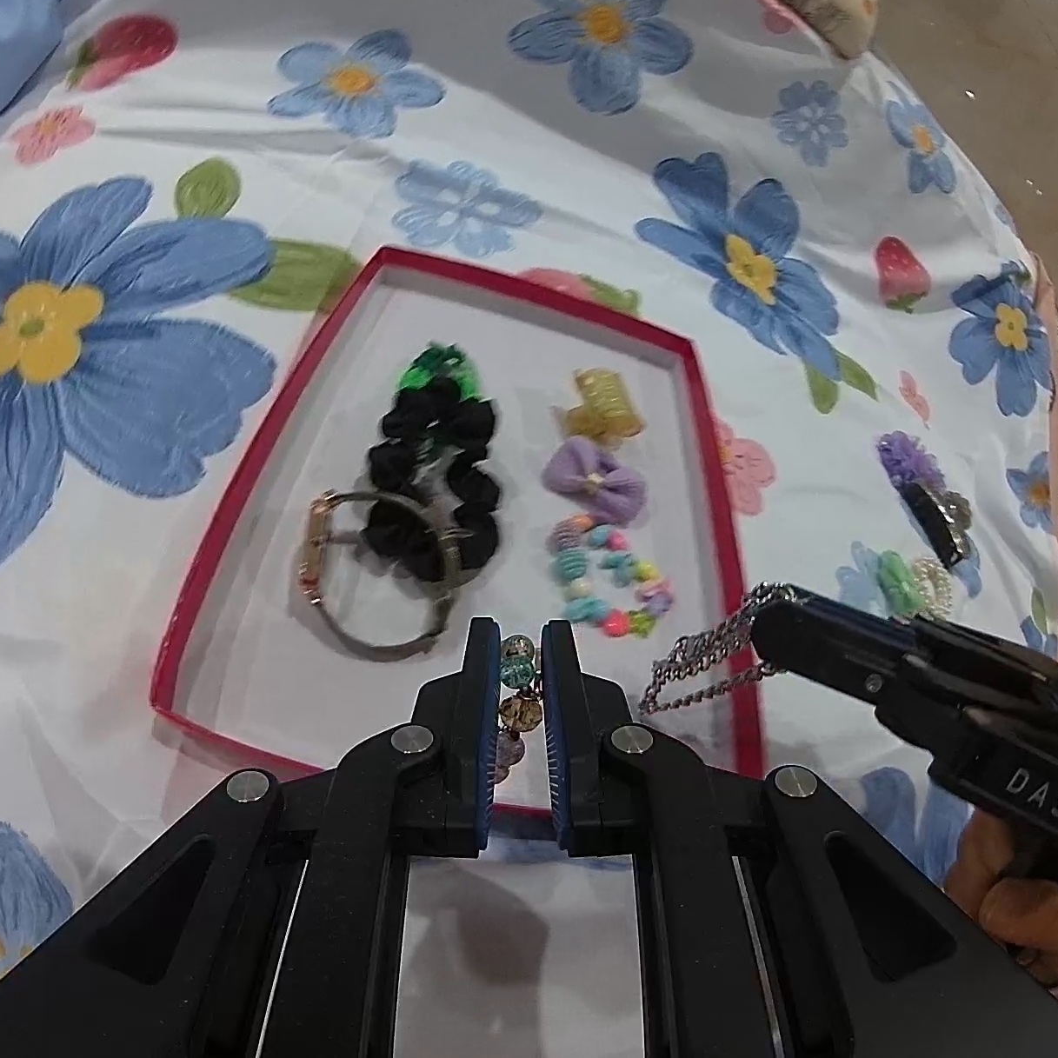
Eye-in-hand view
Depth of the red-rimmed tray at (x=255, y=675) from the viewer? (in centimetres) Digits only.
16.2

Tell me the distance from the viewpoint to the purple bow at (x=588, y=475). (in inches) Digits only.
9.9

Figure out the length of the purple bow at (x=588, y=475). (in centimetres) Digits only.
4.8

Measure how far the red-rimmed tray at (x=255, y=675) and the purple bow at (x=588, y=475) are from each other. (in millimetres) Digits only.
168

